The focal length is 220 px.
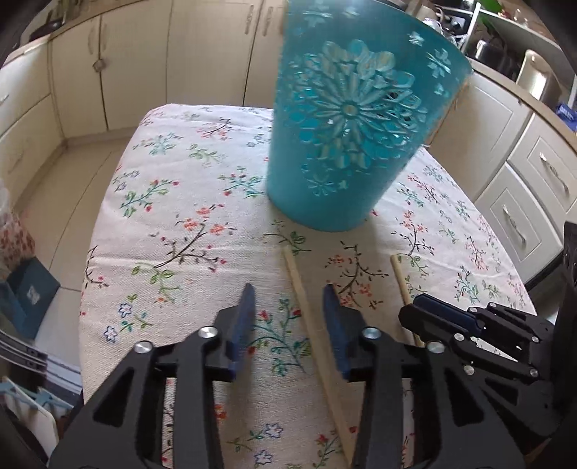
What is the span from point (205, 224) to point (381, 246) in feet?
0.469

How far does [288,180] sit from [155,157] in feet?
0.457

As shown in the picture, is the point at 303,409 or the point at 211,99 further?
the point at 211,99

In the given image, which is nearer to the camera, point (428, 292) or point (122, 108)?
point (428, 292)

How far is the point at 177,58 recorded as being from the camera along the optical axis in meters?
0.619

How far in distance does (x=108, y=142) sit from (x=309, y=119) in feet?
4.185

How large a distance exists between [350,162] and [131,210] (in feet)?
0.526

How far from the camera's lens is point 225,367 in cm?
6.3

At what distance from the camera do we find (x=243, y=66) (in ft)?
2.370

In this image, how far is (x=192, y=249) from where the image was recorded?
13.7 centimetres

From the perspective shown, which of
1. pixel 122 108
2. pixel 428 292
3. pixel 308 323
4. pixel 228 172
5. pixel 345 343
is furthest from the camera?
pixel 122 108

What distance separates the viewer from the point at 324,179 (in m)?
0.134

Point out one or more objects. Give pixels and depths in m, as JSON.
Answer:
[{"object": "teal basket", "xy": [343, 137], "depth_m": 0.107}]

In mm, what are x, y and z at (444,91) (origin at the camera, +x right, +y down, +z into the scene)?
(83, -75, 76)

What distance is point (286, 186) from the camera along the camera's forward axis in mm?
157

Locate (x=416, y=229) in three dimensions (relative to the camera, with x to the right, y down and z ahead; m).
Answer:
(0.137, -0.005, 0.206)

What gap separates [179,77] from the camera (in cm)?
69.6

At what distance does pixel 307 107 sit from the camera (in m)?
0.106
